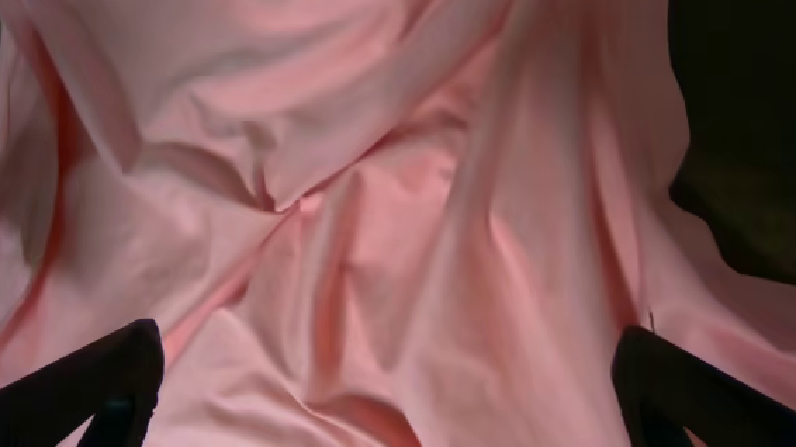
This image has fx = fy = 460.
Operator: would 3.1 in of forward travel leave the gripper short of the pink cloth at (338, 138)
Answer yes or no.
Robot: Yes
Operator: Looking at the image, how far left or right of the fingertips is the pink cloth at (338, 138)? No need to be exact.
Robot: Left 2 cm
